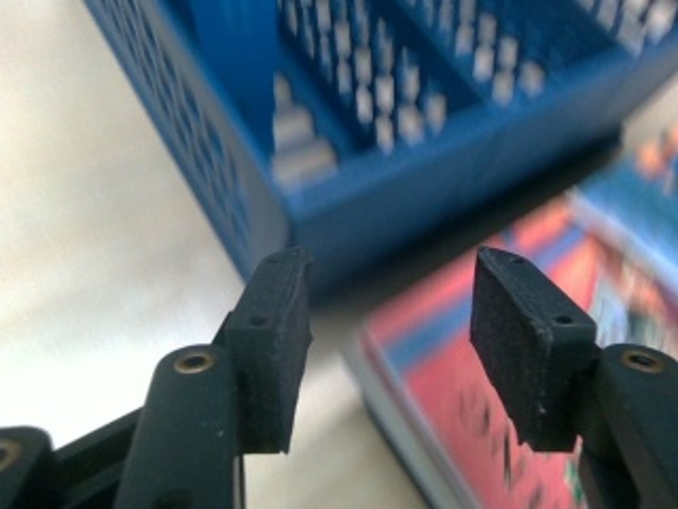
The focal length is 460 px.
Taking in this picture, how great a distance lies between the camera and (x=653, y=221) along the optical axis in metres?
0.17

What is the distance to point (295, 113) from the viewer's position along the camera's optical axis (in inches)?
9.27

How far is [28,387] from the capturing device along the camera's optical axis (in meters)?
0.16

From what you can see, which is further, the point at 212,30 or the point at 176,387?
the point at 212,30

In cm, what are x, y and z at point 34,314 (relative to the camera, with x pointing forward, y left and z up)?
(17.2, 11.3, -2.2)

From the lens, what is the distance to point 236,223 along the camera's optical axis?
0.16 meters

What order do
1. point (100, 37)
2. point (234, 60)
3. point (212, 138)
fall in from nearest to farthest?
point (212, 138)
point (234, 60)
point (100, 37)

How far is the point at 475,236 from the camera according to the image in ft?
0.75

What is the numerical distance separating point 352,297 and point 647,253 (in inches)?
4.43

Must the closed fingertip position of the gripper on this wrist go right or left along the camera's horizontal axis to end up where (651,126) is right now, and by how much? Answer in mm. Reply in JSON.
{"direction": "right", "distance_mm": 194}

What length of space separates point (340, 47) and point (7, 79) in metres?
0.15

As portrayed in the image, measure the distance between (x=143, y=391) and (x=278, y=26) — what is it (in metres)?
0.20

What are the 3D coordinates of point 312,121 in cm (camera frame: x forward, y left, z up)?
(23.6, 1.3, 6.8)

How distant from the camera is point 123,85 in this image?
0.727 feet

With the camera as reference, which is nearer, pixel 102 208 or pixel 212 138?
pixel 212 138

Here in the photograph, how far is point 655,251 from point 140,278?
19.4 centimetres

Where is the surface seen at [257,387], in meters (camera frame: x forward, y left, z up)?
(0.070, 0.012, -0.020)

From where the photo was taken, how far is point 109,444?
2.46 inches

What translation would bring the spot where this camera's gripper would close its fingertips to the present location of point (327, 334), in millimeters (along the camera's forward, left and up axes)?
(79, 17, -26)

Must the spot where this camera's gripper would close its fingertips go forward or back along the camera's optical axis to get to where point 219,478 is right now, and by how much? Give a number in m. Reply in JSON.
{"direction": "back", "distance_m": 0.065}

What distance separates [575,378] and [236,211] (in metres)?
0.11

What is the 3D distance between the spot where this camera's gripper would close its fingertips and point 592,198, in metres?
0.10

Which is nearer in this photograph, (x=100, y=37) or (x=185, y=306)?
(x=185, y=306)

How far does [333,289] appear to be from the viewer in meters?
0.20

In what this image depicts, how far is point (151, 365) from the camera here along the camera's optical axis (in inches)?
6.82

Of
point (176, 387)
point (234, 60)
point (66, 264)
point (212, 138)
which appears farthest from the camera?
point (66, 264)

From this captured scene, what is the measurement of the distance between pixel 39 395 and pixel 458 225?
188 mm
